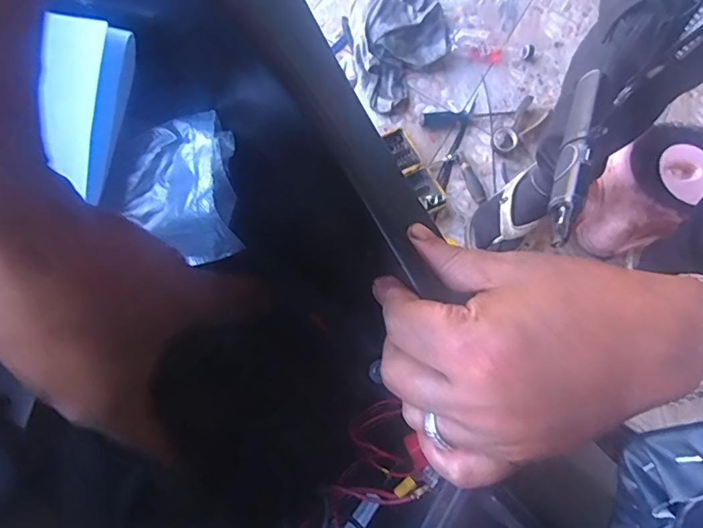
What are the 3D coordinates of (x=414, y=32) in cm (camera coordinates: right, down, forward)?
(13.6, -50.3, 108.6)

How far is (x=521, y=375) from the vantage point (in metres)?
0.181

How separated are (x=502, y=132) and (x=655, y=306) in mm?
934

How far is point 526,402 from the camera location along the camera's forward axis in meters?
0.184

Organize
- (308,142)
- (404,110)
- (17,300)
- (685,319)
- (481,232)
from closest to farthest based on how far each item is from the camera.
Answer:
(17,300), (685,319), (308,142), (481,232), (404,110)

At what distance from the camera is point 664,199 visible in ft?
2.854

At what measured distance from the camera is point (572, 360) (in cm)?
18.1

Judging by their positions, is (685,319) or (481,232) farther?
(481,232)

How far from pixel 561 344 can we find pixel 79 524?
303 millimetres

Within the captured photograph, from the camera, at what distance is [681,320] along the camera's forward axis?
7.31 inches

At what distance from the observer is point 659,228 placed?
913mm

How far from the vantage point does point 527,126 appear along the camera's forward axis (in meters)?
1.076

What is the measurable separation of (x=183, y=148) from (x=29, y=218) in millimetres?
128

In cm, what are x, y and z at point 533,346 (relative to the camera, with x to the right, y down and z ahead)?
(6.5, 3.0, 18.0)

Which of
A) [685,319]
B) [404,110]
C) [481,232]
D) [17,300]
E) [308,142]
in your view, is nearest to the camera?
[17,300]

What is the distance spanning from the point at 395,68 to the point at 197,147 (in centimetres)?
90.2

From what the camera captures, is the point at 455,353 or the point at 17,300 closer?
the point at 17,300

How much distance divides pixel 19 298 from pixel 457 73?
3.642 feet

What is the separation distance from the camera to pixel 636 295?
186 millimetres

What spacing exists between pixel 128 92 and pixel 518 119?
0.982 m

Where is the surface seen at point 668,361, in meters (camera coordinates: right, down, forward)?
(0.119, 0.037, 0.187)

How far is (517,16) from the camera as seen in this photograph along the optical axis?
3.904 ft

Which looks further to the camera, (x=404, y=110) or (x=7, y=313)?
(x=404, y=110)
